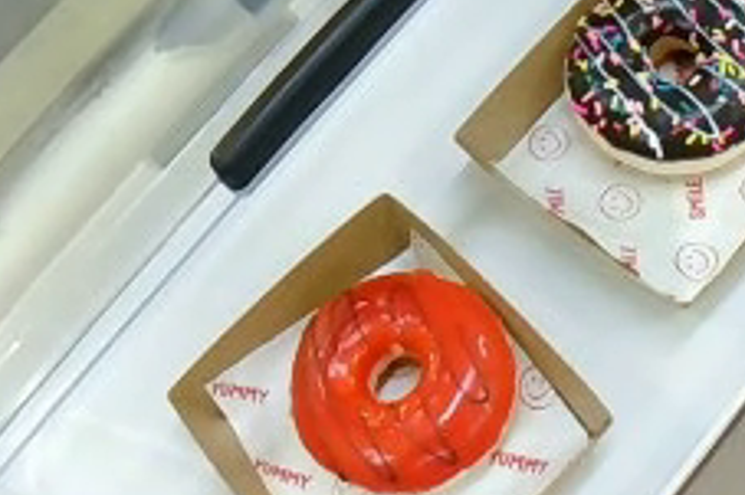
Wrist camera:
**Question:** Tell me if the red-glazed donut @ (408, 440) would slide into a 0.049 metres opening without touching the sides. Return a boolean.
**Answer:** false

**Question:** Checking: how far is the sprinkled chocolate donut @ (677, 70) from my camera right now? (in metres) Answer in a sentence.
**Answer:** The sprinkled chocolate donut @ (677, 70) appears at a camera distance of 0.497 metres.

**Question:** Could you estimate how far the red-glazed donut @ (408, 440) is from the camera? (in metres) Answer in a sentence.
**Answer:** Looking through the camera, the red-glazed donut @ (408, 440) is about 0.449 metres away.

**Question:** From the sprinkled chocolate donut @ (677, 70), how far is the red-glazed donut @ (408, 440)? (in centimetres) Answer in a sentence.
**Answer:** In the real scene, the sprinkled chocolate donut @ (677, 70) and the red-glazed donut @ (408, 440) are separated by 19.0 centimetres, point to point.

